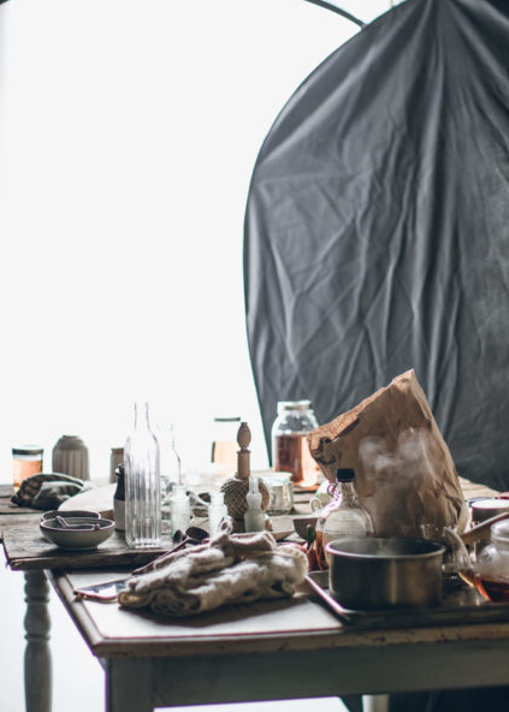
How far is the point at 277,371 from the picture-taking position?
9.32ft

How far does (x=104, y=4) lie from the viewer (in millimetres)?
2792

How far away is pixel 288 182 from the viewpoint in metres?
2.85

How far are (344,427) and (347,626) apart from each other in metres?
0.39

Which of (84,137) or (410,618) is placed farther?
(84,137)

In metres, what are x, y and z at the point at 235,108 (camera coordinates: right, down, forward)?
(-0.05, -0.60, 2.85)

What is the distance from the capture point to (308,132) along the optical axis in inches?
112

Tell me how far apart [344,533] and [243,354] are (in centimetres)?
120

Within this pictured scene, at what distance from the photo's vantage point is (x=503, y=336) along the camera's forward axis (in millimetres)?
2680

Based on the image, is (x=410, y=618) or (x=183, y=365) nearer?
(x=410, y=618)

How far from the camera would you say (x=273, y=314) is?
2.86 m

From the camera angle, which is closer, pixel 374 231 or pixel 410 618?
pixel 410 618

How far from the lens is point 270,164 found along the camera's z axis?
2.84 metres

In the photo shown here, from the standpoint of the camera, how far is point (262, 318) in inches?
112

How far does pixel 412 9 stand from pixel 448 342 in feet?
2.60

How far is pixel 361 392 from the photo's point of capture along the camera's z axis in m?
2.80

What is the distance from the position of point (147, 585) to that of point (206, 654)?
149 mm

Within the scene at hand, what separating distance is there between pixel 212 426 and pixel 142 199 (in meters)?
0.56

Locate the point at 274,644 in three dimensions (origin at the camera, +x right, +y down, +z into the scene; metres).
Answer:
(0.03, 0.37, 1.50)

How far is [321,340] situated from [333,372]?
8 cm

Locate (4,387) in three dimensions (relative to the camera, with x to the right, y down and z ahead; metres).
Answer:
(-0.58, 0.07, 2.74)
